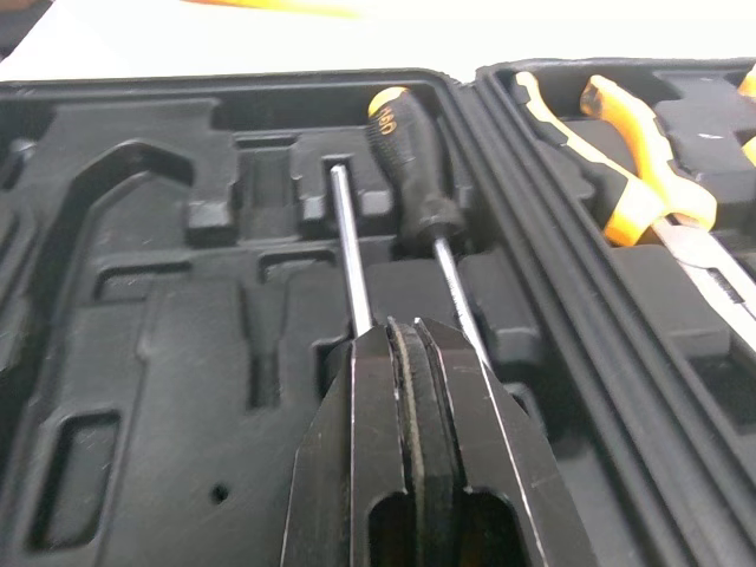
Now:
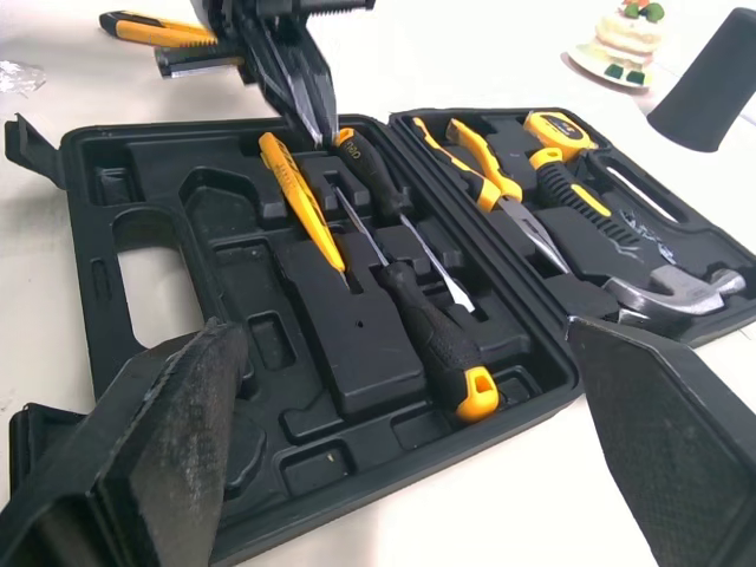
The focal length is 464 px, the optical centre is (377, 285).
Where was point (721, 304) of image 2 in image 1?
out of view
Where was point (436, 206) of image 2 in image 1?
[509, 228]
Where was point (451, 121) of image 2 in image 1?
[592, 79]
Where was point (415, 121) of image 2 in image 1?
[519, 77]
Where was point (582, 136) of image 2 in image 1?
out of view
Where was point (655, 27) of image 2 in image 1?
out of view
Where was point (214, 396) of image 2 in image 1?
on the gripper
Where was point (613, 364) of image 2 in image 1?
on the gripper
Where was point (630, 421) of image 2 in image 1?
on the gripper
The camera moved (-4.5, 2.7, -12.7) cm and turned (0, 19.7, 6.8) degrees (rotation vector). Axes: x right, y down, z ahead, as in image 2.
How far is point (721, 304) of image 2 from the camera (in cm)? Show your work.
Match in image 1: out of view, so can't triangulate
Depth ~ 25.4 cm
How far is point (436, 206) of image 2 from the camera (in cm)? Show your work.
Match in image 1: (509, 228)
Lens distortion: small
Without the rotation = (509, 228) rotated by (0, -19.7, -6.8) degrees = (339, 225)
Disparity in x = 339 - 436 = -97 px
Pixels from centre = 339 - 377 = -38 px
Depth = (focal length * move right - pixels from centre * move ahead) / disparity = (464 * (-4.5) - (-38) * (-12.7)) / (-97) = (-2088 - 482.6) / (-97) = -2570.6 / (-97) = 26.5 cm
